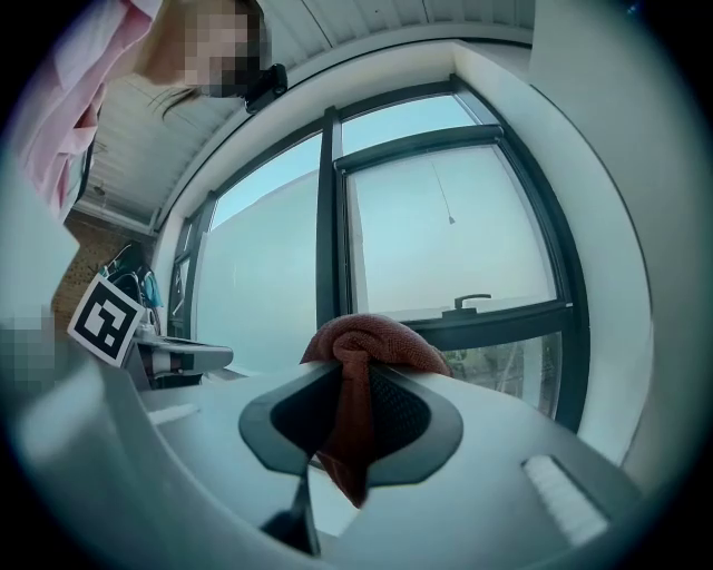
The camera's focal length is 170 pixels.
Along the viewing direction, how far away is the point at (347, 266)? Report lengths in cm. 66.5
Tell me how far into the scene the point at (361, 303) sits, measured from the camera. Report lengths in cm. 69.1
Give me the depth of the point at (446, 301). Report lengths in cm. 57.0
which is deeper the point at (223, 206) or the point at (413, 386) point at (223, 206)
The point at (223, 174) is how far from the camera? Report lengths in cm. 132.2
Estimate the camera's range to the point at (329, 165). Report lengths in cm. 75.2
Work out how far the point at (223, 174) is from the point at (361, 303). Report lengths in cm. 198.0
